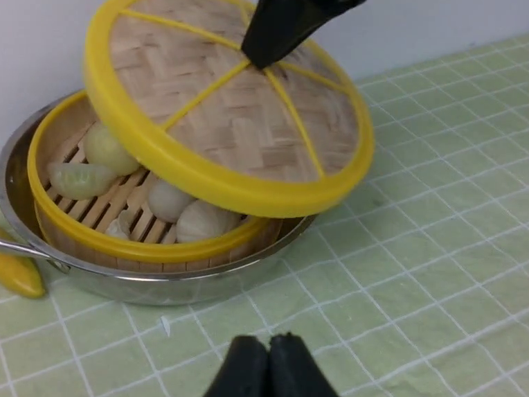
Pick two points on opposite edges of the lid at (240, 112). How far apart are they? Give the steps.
Actual span ≈ 19.9 cm
Endpoints: (92, 18), (354, 185)
Span in the image = sqrt((354 - 92)^2 + (185 - 18)^2) = 311 px
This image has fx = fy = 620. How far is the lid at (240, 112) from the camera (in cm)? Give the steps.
Distance from the camera = focal length * actual span / span in the image = 620 * 19.9 / 311 = 39.7 cm
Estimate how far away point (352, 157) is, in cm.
43.5
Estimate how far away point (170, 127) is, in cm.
37.1
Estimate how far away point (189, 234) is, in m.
0.470
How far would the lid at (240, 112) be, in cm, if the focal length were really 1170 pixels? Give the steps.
Distance from the camera = focal length * actual span / span in the image = 1170 * 19.9 / 311 = 74.9 cm
